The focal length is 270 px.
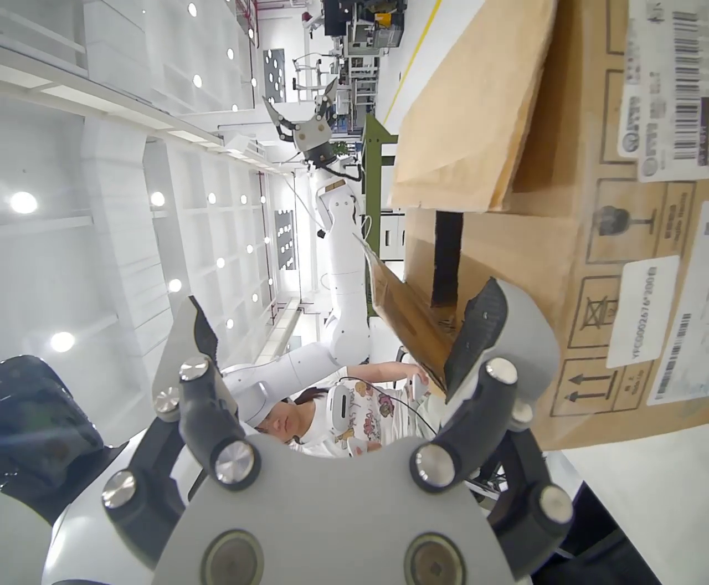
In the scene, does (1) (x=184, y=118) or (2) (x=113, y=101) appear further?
(1) (x=184, y=118)

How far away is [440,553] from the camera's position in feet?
0.143

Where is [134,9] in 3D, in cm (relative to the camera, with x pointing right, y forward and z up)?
(-331.4, 367.2, 433.0)

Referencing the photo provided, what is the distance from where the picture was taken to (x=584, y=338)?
10.6 cm

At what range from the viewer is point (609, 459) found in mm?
225

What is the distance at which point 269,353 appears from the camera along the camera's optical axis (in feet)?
23.247

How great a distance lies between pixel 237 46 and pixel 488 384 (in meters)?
8.622

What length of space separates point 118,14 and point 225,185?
3.518 m

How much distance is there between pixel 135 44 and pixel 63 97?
1432mm

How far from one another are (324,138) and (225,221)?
6803 millimetres

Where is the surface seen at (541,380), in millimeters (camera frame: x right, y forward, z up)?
(58, 73, -29)

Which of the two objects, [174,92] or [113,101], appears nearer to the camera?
[113,101]

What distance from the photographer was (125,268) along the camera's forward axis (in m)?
4.344

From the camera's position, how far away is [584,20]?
0.249 feet

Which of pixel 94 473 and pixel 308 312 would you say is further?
pixel 308 312

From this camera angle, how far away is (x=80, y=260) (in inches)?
148.51

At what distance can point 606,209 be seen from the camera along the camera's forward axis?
9.2 centimetres
